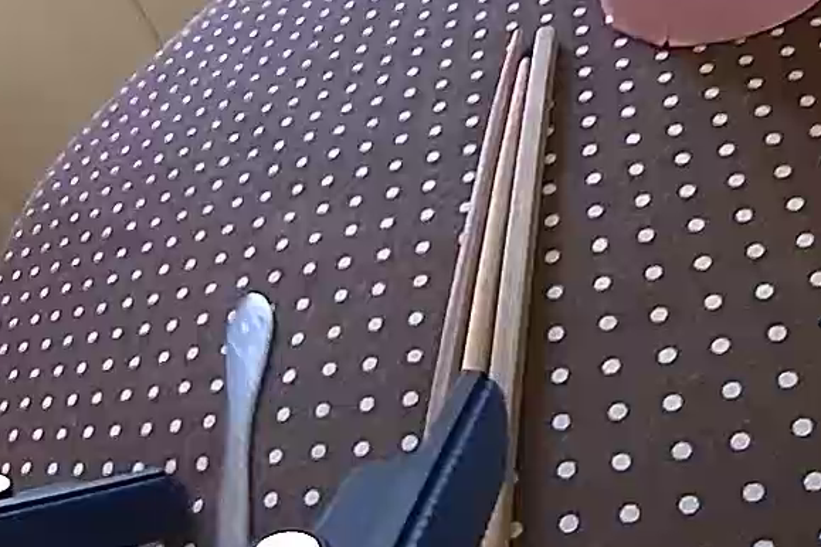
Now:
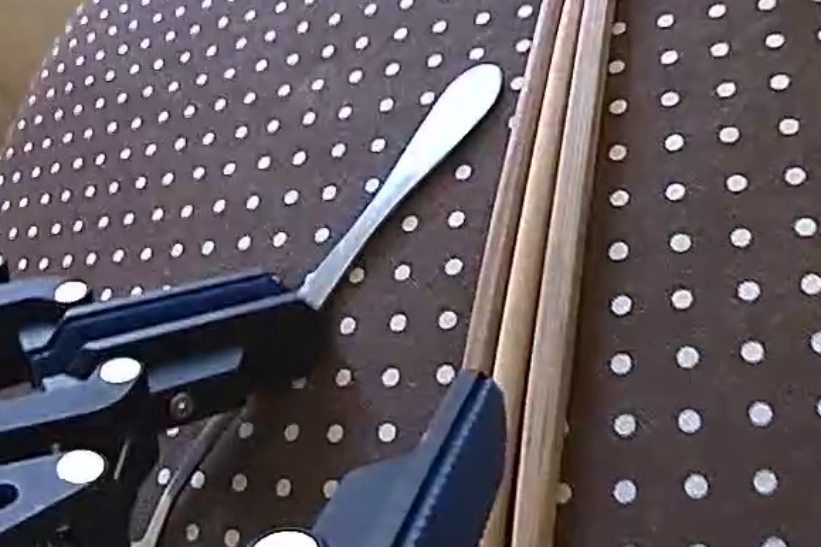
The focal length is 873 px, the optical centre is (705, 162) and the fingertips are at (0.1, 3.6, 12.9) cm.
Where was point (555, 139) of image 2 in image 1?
[498, 247]
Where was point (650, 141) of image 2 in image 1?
[580, 245]
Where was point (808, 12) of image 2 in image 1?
[711, 134]
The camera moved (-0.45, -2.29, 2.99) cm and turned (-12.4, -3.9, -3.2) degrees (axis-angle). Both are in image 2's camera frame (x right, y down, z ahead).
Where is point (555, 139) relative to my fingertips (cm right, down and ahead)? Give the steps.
Same point in image 1: (498, 247)
Lens distortion: small
Corrected for the turn = (498, 247) rotated by (12.4, 3.9, 3.2) degrees = (560, 47)
Shift in y = 47 - 139 = -92 px
Pixels from centre = 47 - 162 = -115 px
Depth = (focal length * move down - pixels from centre * move ahead) / shift = (873 * (-2.29) - (-115) * 2.99) / (-92) = (-1999.17 - (-343.85)) / (-92) = -1655.32 / (-92) = 18.0 cm
Right of the camera = (x - centre x) * depth / focal length = (555 - 705) * 18.0 / 873 = -3.1 cm
Down from the camera = (y - centre y) * depth / focal length = (139 - 162) * 18.0 / 873 = -0.5 cm
Offset = (right, down, depth) - fingertips = (-3.1, -0.5, 18.0) - (0.1, 3.6, 12.9) = (-3.2, -4.1, 5.1) cm
Between the fingers? no
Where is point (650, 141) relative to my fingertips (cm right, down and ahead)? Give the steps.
Same point in image 1: (580, 245)
Lens distortion: small
Corrected for the turn = (580, 245) rotated by (12.4, 3.9, 3.2) degrees = (641, 50)
Shift in y = 50 - 141 = -91 px
Pixels from centre = 50 - 162 = -112 px
Depth = (focal length * move down - pixels from centre * move ahead) / shift = (873 * (-2.29) - (-112) * 2.99) / (-91) = (-1999.17 - (-334.88)) / (-91) = -1664.29 / (-91) = 18.3 cm
Right of the camera = (x - centre x) * depth / focal length = (650 - 705) * 18.3 / 873 = -1.2 cm
Down from the camera = (y - centre y) * depth / focal length = (141 - 162) * 18.3 / 873 = -0.4 cm
Offset = (right, down, depth) - fingertips = (-1.2, -0.4, 18.3) - (0.1, 3.6, 12.9) = (-1.3, -4.0, 5.4) cm
Between the fingers? no
